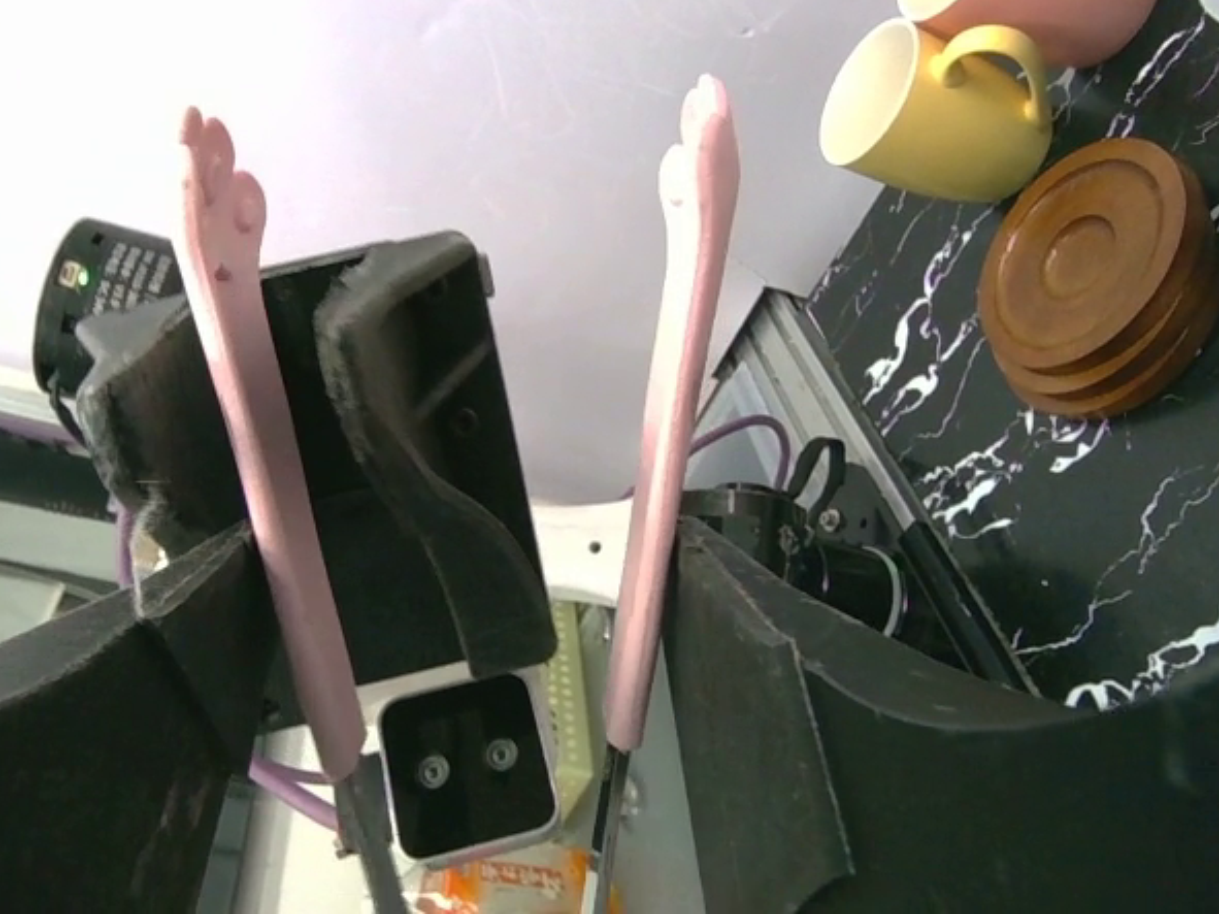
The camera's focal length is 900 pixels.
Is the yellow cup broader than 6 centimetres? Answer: Yes.
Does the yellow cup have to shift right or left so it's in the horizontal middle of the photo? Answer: Left.
